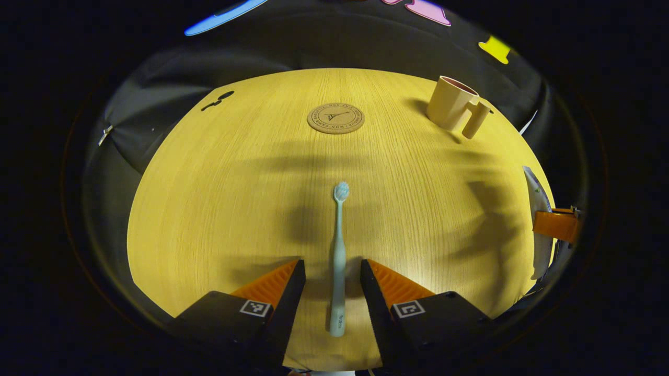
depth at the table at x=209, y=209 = 169 mm
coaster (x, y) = x=335, y=118
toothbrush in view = 1
